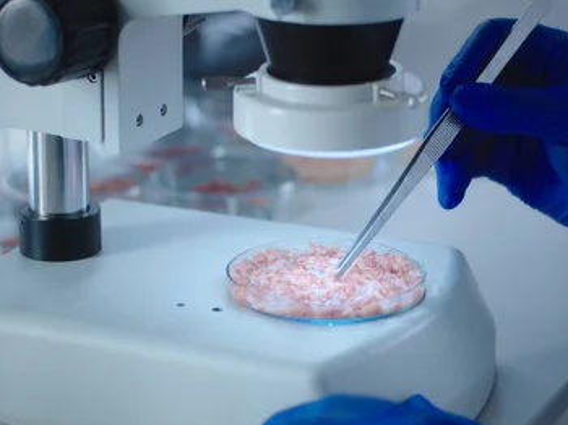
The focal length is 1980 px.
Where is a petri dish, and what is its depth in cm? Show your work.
Pixel: (318, 284)
Edge pixels: (228, 278), (424, 286)
Apparent size = sqrt((424 - 228)^2 + (286 - 278)^2) = 196 px
Physical size: about 8.7 cm
Depth = focal length * physical size / apparent size = 1980 * 8.7 / 196 = 87.9 cm
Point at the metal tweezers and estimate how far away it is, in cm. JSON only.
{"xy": [443, 135], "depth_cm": 88.6}
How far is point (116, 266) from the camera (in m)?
0.902
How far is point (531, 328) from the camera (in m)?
0.972
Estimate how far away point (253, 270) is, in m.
0.891
